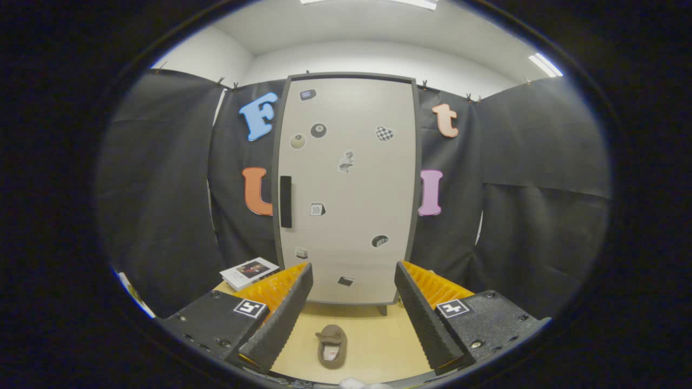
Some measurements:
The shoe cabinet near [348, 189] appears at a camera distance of 47.6 centimeters.
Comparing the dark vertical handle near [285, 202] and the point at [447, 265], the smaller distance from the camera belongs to the dark vertical handle near [285, 202].
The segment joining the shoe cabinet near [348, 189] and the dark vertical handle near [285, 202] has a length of 18.3 centimeters.
